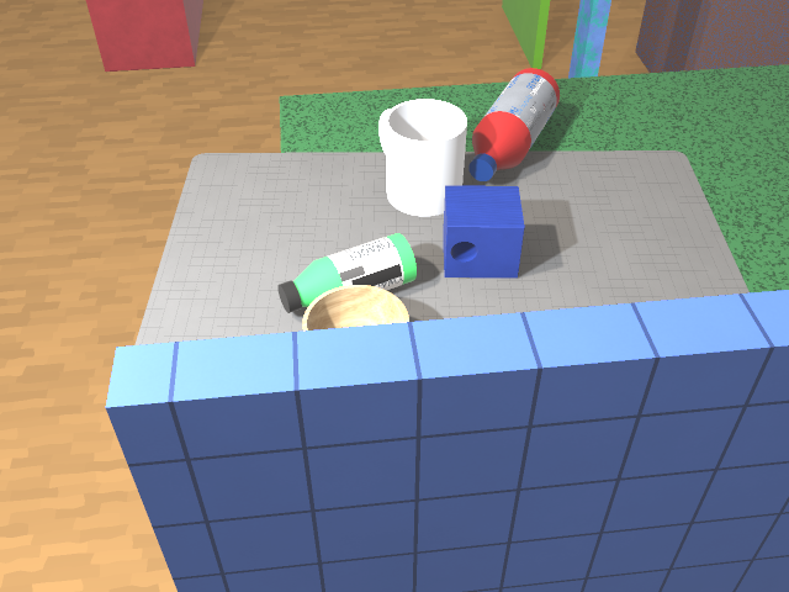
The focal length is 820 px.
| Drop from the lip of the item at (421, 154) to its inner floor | 0.10 m |
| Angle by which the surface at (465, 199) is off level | 0 deg |
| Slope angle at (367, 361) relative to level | 0 deg |
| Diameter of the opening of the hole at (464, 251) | 0.03 m |
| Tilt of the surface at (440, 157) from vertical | 1 deg |
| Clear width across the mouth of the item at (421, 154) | 0.08 m |
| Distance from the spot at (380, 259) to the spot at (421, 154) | 0.14 m |
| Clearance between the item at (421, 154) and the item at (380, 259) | 0.08 m |
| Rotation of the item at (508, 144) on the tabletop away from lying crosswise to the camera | 65 deg |
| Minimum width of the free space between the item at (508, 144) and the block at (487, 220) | 0.07 m |
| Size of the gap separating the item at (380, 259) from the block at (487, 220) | 0.04 m |
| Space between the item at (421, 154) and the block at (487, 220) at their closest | 0.04 m |
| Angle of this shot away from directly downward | 46 deg |
